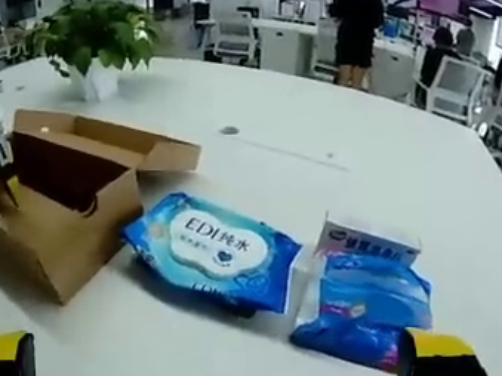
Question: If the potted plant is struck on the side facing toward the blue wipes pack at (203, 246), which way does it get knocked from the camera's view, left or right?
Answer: left

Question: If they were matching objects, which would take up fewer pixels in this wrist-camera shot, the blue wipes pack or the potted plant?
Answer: the potted plant

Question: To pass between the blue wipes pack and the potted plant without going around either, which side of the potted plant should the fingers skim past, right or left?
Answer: right

